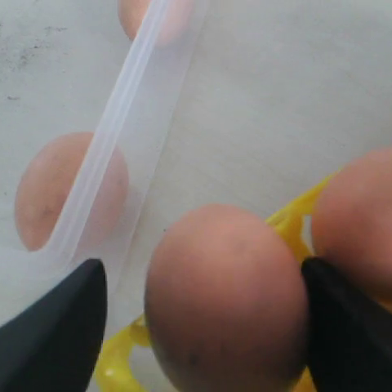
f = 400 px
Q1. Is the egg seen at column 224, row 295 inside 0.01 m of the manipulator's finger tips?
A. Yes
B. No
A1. B. No

